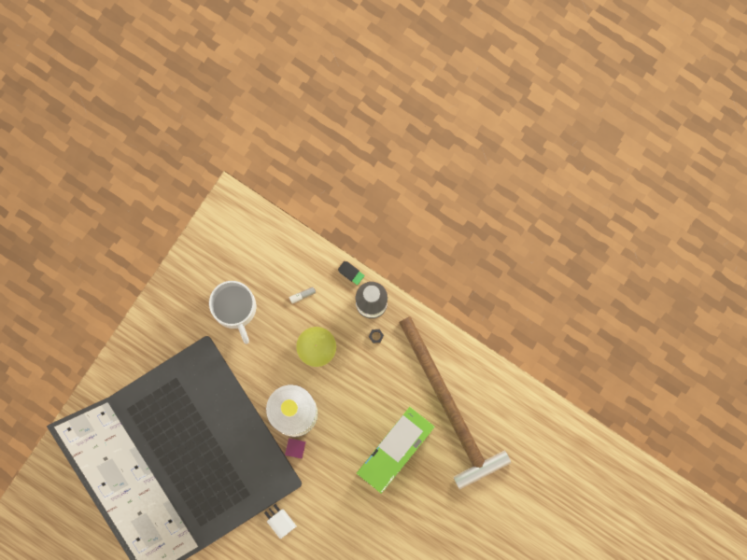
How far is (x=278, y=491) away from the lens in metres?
4.818

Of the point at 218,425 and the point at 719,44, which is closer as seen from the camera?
the point at 218,425

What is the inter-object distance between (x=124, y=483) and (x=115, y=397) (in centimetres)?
19.0

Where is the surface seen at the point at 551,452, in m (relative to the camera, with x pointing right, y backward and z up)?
(0.337, -4.836, -0.326)

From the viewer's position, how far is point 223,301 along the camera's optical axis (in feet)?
15.931

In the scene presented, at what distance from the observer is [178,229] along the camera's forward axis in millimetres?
5587

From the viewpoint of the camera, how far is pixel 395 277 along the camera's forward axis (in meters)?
5.578

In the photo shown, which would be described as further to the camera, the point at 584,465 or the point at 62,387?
the point at 62,387

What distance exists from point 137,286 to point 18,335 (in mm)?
281

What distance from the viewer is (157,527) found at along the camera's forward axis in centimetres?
473.4

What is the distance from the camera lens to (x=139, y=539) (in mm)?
4674

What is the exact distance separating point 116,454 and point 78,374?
82.8cm

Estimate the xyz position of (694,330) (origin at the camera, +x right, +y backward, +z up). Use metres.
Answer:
(0.699, -5.569, -0.111)

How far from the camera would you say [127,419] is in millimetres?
4829

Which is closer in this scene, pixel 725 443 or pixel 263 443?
pixel 263 443

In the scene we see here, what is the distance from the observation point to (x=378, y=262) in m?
5.581

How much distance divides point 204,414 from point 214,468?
0.335 feet

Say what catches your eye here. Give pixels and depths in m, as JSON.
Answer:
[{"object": "hammer", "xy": [453, 413], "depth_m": 4.817}, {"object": "block", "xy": [295, 448], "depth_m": 4.804}]
